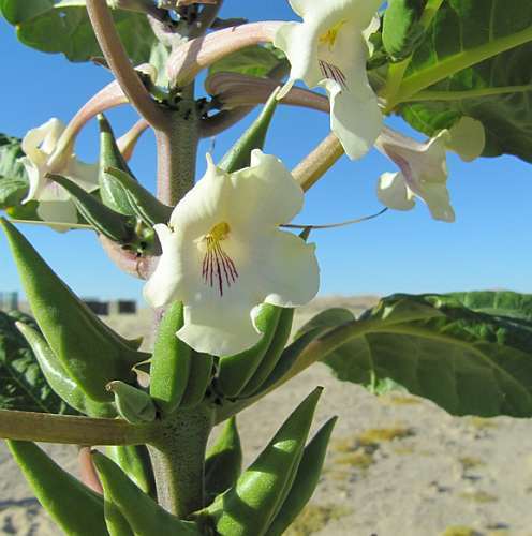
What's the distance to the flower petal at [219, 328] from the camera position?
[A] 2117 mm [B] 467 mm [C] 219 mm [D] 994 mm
[C] 219 mm

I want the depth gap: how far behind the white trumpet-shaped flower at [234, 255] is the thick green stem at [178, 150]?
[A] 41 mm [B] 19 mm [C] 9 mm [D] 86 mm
[A] 41 mm

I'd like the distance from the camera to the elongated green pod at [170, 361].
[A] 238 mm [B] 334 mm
[A] 238 mm

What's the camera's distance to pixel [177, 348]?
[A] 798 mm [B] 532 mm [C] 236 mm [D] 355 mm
[C] 236 mm

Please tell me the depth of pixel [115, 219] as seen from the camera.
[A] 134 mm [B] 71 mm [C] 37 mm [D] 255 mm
[D] 255 mm

